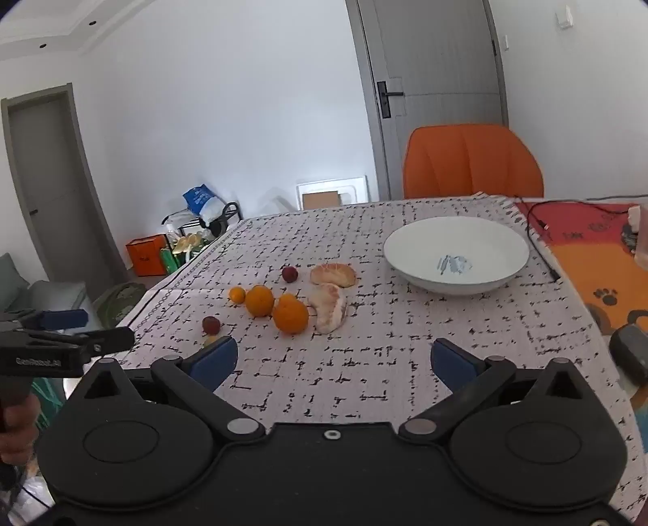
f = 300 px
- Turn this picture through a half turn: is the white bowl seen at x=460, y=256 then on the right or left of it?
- Left
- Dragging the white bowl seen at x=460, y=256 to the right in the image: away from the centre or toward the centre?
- Away from the centre
